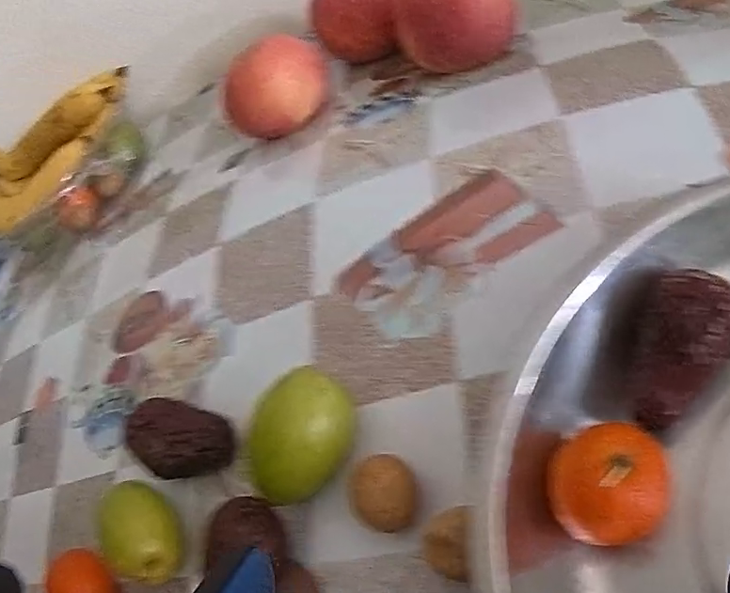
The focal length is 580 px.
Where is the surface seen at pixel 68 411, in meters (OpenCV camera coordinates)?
(-0.196, 0.064, 0.334)

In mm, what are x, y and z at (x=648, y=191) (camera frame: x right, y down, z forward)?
(112, -46, 213)

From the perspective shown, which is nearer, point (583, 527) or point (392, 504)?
point (583, 527)

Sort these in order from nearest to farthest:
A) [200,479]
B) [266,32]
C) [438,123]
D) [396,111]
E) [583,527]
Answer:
1. [583,527]
2. [200,479]
3. [438,123]
4. [396,111]
5. [266,32]

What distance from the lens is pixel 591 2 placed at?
12.86 inches

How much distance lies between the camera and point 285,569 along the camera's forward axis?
0.20 m

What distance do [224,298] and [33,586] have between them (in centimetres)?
20.8

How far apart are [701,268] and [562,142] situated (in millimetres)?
98

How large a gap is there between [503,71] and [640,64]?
0.08 m

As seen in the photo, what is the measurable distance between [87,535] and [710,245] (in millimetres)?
322

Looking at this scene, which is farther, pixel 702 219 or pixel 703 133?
pixel 703 133

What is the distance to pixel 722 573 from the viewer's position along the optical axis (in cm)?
12.9

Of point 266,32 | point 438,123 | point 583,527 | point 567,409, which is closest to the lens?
point 583,527

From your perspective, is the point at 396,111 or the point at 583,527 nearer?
the point at 583,527

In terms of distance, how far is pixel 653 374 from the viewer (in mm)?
157

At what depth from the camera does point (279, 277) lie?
0.29 meters

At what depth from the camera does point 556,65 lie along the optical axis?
288 mm

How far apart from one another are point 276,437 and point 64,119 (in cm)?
37.9

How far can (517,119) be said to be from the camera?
26.8 cm

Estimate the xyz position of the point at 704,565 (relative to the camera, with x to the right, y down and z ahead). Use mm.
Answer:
(97, 77, 133)

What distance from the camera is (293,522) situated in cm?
21.2

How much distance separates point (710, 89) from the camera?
0.734 ft

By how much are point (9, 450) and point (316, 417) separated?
0.30m
